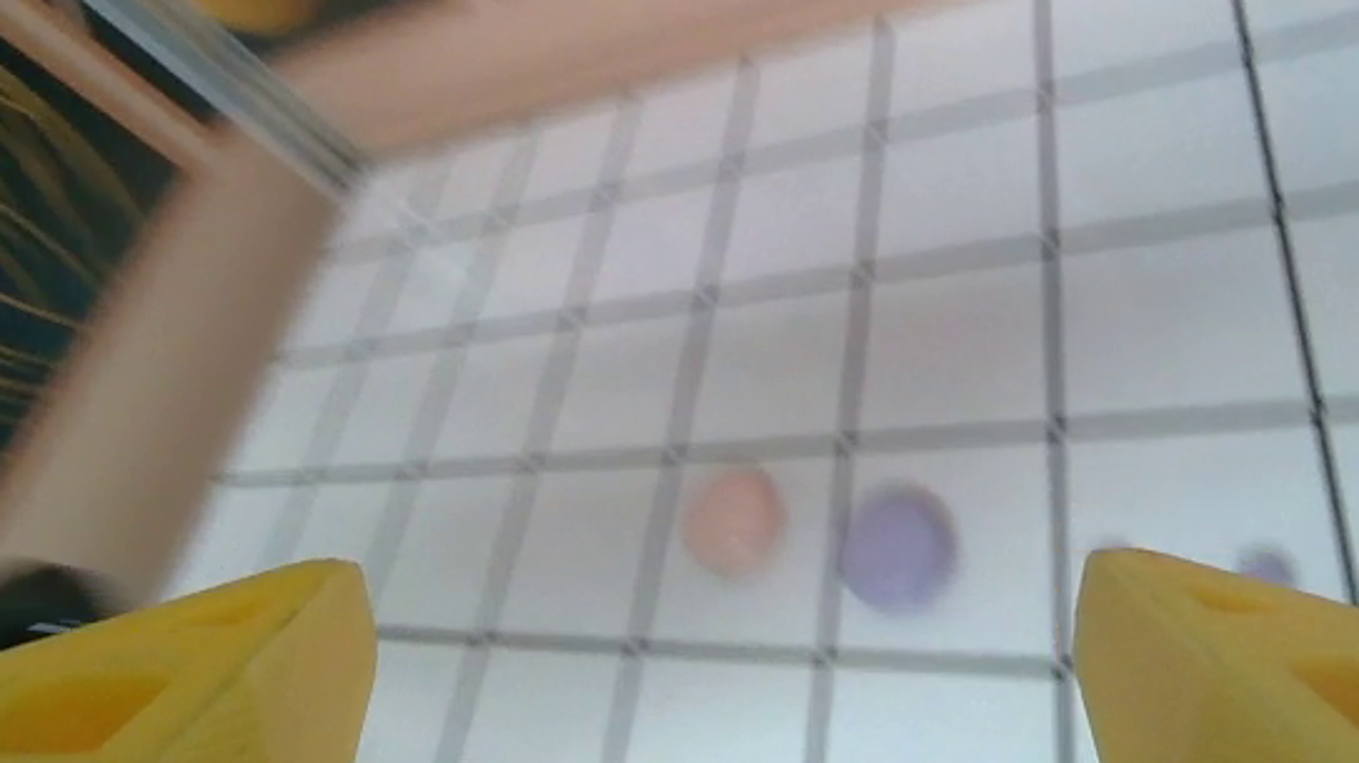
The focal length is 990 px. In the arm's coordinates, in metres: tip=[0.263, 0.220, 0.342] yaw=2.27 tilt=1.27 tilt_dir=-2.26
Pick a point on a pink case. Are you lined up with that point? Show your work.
Pink case: at (734, 521)
Going straight down, the gripper lands: below the image
Offset right in the image ≈ -0.160 m
Offset up in the image ≈ 0.188 m
Image right, in the arm's axes = (cos(yaw), sin(yaw)) = (cos(2.27), sin(2.27)) = (-0.644, 0.765)
Image up, in the arm's axes = (-sin(yaw), cos(yaw)) = (-0.765, -0.644)
Move = offset right × image right + offset up × image up = -0.160 × (-0.644, 0.765) + 0.188 × (-0.765, -0.644) = (-0.041, -0.243) m
New position = tip + move = (0.263, 0.220) + (-0.041, -0.243) = (0.222, -0.023) m
Length of the move = √((-0.041)² + (-0.243)²) = 0.246 m
Lined up (within 0.02 m)? 0.246 ≥ 0.02, so no
